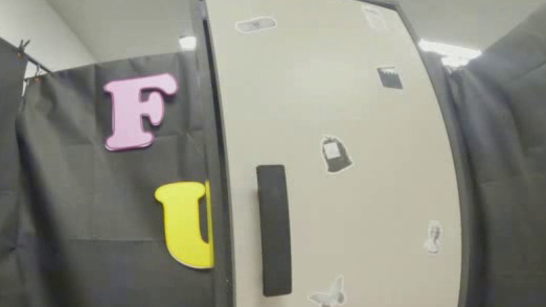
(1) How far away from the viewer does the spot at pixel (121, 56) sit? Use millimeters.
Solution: 3342
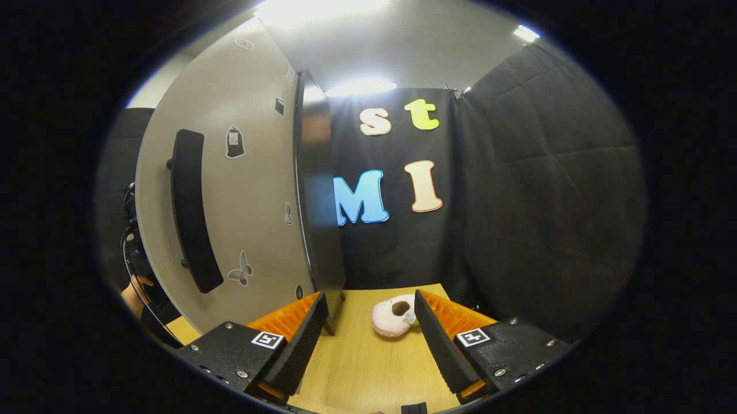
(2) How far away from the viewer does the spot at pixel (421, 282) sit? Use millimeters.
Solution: 894
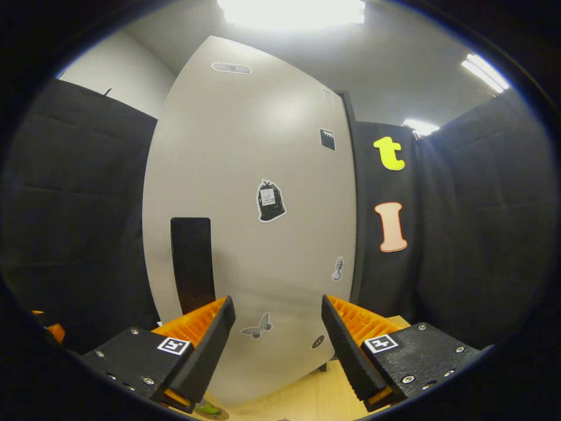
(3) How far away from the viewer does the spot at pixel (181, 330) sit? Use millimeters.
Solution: 79
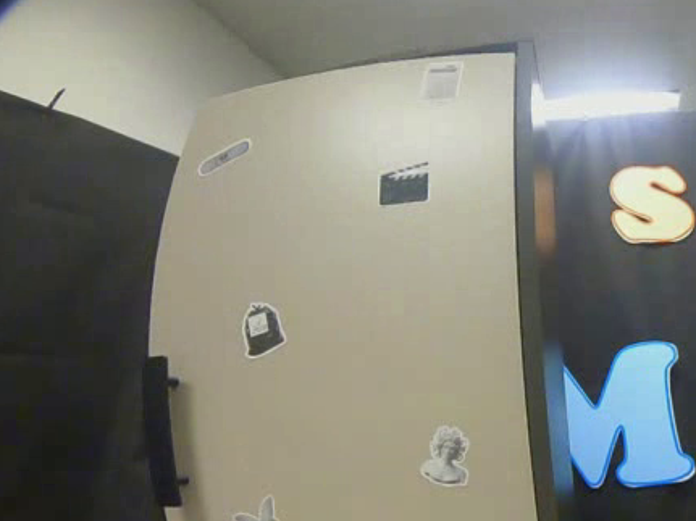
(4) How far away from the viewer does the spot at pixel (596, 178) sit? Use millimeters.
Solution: 1089
